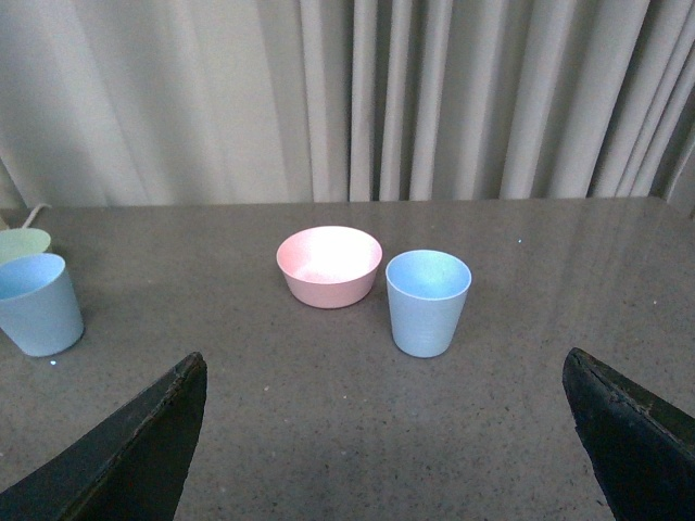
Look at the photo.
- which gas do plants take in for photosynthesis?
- carbon dioxide
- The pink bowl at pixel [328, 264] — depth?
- about 21.8 in
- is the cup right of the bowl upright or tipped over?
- upright
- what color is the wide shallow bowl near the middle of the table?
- light pink
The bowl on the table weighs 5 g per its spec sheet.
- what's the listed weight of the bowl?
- 5 g
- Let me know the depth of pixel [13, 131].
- about 26.5 in
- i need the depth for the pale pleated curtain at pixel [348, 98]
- about 25.3 in
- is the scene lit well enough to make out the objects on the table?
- yes, evenly lit
